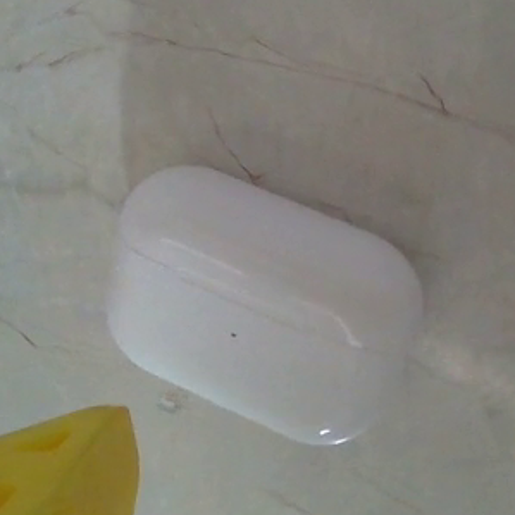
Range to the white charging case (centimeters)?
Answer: 12.0 centimetres
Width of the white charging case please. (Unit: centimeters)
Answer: 5.6 centimetres
